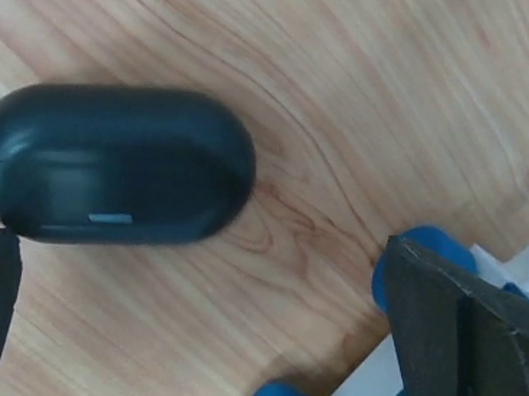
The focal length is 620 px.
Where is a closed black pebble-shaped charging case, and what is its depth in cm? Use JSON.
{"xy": [112, 162], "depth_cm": 14.0}
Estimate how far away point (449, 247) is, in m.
0.161
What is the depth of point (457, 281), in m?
0.107
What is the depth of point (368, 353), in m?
0.192
